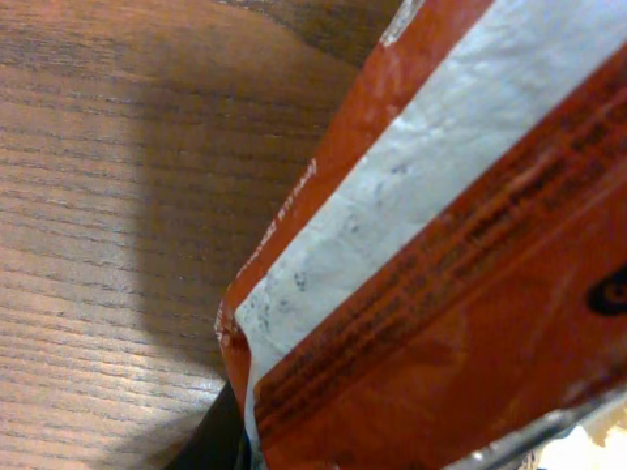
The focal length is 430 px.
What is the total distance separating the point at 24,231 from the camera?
3.30 inches

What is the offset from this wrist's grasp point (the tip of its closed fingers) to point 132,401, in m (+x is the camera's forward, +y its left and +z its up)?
(0.002, 0.033, -0.005)

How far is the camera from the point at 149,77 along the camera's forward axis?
0.253 ft

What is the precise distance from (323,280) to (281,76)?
0.130 ft

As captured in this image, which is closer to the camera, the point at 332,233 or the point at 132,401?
the point at 332,233

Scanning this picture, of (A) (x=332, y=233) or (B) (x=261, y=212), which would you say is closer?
(A) (x=332, y=233)

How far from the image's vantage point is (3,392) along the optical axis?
94 mm

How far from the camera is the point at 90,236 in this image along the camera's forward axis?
0.279ft

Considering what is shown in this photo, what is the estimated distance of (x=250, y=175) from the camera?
0.083 metres

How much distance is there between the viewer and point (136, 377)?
0.095 metres

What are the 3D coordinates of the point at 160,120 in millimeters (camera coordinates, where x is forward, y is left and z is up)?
(79, 30, 22)

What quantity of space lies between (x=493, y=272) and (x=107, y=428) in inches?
3.73

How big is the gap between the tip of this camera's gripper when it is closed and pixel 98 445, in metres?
0.047

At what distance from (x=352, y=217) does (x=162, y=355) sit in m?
0.059

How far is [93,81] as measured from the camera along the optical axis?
0.077 metres

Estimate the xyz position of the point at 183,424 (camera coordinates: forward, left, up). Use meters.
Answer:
(0.099, 0.031, -0.046)

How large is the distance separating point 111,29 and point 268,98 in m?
0.031

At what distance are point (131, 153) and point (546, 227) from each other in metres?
0.071

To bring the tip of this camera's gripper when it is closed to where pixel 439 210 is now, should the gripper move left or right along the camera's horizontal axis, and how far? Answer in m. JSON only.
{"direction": "right", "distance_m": 0.026}

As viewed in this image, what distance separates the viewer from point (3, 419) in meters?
0.096

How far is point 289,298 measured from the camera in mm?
68

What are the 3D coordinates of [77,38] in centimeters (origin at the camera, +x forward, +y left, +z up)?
(7.5, 4.4, 3.7)

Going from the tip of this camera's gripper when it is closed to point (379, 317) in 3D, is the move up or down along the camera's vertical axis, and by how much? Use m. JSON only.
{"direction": "up", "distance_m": 0.022}

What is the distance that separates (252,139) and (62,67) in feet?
0.126

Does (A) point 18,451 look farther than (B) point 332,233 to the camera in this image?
Yes
